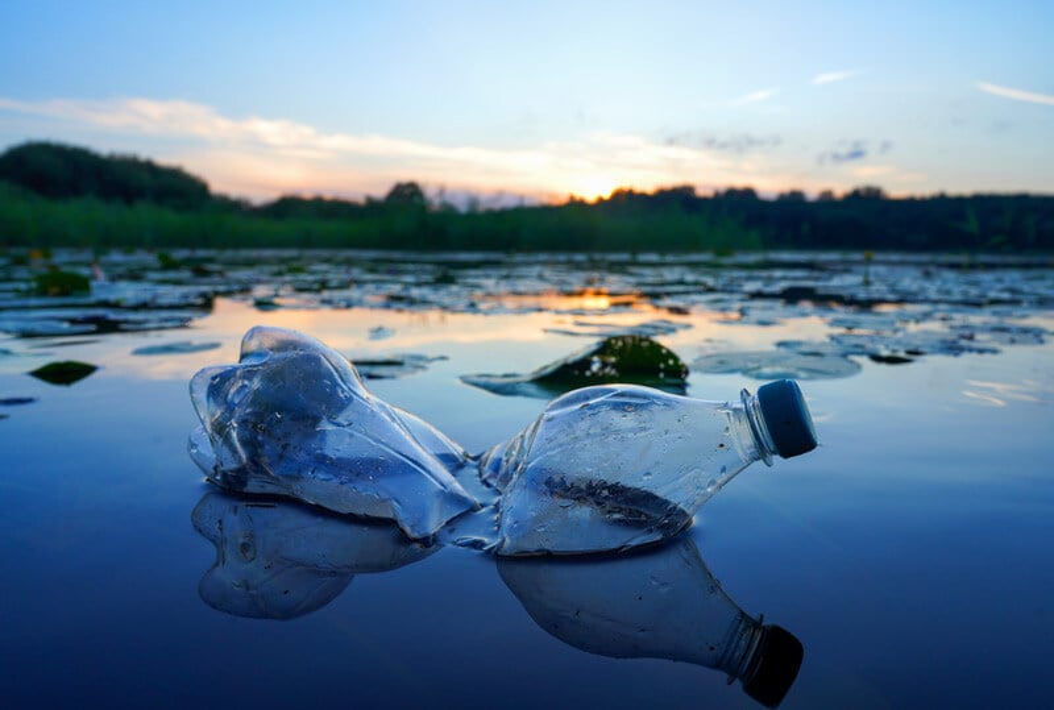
Quick one: the crushed plastic bottle at (506, 485) or the blue bottle cap at (787, 418), which is bigger?
The crushed plastic bottle
Please compare the blue bottle cap at (787, 418) and the crushed plastic bottle at (506, 485) and say which is nearer to the camera.
The blue bottle cap
